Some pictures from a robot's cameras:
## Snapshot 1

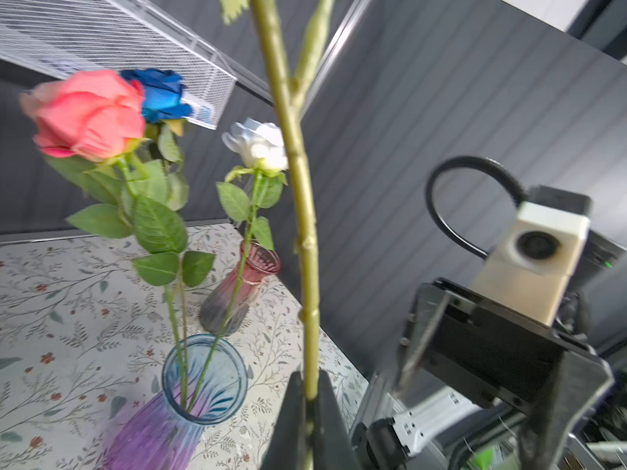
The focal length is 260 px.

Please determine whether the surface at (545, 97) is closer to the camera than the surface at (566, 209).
no

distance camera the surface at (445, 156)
28.4 inches

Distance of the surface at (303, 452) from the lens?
2.6 inches

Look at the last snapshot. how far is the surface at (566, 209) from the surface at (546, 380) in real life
3.9 inches

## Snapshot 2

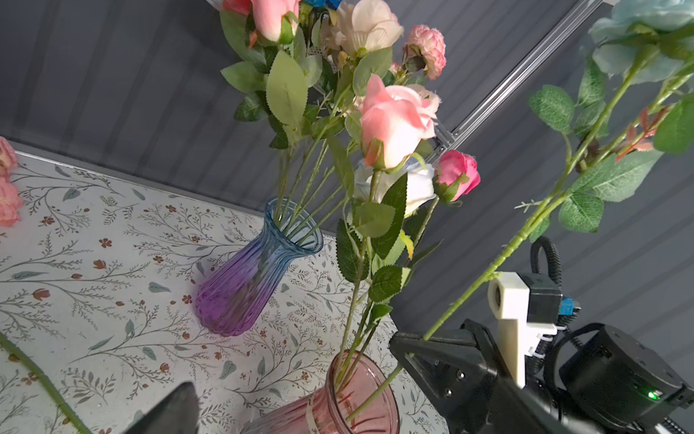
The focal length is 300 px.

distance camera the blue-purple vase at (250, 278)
17.0 inches

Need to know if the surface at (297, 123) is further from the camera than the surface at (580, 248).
no

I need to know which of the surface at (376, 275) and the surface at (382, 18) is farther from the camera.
the surface at (382, 18)

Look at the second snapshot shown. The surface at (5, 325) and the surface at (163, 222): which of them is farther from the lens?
the surface at (163, 222)

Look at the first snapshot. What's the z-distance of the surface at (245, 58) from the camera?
24.9 inches

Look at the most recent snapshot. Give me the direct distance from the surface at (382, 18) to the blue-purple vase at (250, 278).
13.9 inches

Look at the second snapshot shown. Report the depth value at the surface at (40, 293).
14.0 inches

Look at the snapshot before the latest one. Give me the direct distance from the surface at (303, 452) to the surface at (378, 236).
30.8 inches

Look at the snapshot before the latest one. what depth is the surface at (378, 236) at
32.3 inches

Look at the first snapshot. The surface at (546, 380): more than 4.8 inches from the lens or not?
yes

